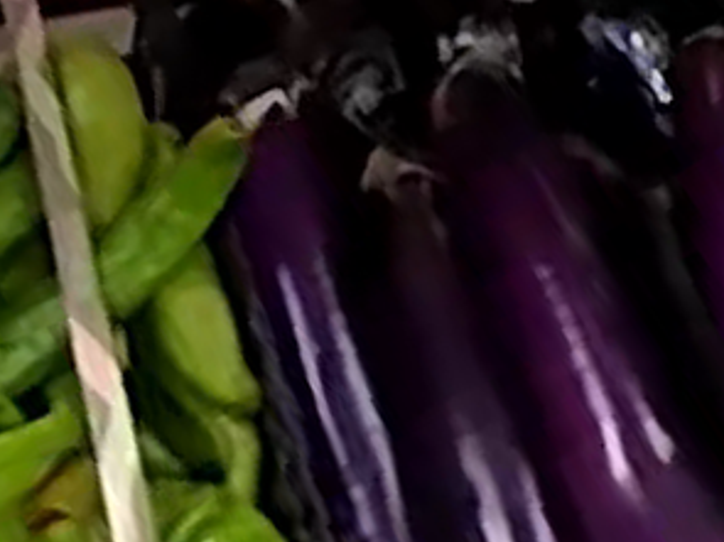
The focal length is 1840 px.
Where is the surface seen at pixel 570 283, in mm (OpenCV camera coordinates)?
(94, 5, 830)

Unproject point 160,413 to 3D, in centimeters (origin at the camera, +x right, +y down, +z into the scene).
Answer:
(-9.8, 6.9, 89.1)

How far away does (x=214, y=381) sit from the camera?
0.859 metres

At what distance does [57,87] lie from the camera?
885mm

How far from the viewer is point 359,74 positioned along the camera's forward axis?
3.059 feet

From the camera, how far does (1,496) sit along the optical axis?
2.286 feet

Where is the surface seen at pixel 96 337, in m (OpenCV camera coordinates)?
(-0.124, 0.031, 0.854)

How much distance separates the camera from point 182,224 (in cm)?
85.4

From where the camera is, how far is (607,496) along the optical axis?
2.546 ft

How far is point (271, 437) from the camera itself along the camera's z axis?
855mm

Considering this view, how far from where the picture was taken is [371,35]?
100.4 cm

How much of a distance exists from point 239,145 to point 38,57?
0.148 metres

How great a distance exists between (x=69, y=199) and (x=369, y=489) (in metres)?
0.196

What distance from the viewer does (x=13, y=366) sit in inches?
33.18
